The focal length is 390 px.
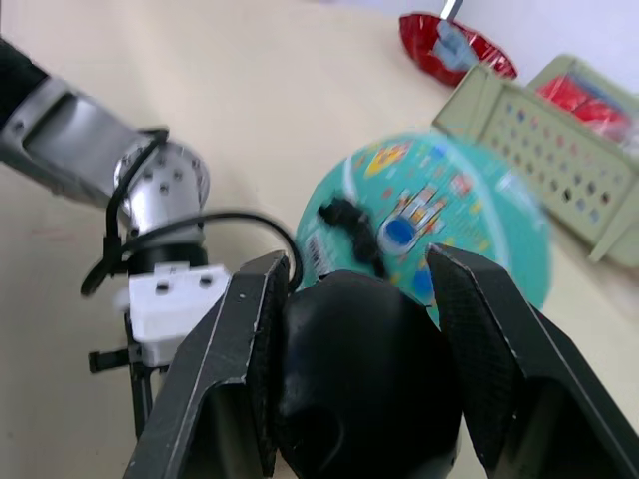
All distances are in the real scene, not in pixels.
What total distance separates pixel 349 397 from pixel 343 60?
0.66m

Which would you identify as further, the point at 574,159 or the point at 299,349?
the point at 574,159

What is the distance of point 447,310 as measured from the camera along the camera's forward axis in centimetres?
8.6

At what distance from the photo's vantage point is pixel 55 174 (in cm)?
23.3

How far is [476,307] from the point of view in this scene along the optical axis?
2.74 inches

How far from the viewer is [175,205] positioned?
24.2cm

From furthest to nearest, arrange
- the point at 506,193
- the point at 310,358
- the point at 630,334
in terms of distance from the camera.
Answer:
the point at 630,334, the point at 506,193, the point at 310,358

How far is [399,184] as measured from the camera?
225mm

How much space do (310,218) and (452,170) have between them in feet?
0.30

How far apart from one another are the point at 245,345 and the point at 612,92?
70.6cm

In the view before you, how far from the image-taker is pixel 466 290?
74 millimetres

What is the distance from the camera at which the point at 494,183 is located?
0.23 meters

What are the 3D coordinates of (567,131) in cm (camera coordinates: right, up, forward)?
(28.4, 12.2, 43.9)

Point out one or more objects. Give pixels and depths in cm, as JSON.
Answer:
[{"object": "handle", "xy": [358, 379], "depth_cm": 6.9}]

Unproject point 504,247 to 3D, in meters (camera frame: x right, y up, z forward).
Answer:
(0.102, -0.006, 0.213)

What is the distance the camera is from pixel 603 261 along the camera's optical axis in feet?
1.56
